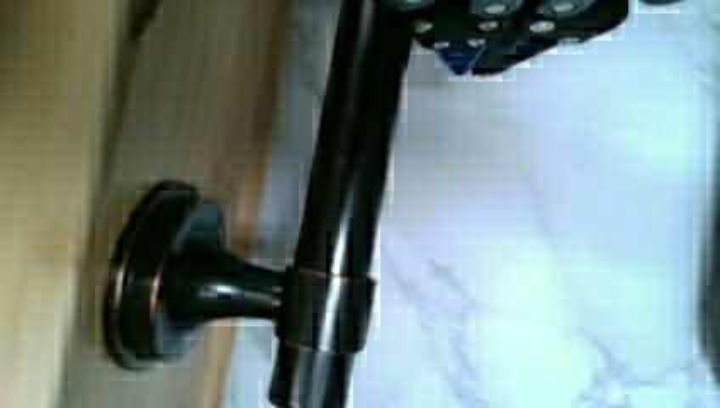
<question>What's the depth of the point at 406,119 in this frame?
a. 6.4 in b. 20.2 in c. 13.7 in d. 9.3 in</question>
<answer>d</answer>
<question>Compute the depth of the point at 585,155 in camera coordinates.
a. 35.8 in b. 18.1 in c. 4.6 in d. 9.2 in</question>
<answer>d</answer>
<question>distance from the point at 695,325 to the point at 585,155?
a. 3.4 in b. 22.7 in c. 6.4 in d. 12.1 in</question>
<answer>a</answer>
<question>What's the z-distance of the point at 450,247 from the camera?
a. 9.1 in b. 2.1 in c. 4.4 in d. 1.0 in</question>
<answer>a</answer>
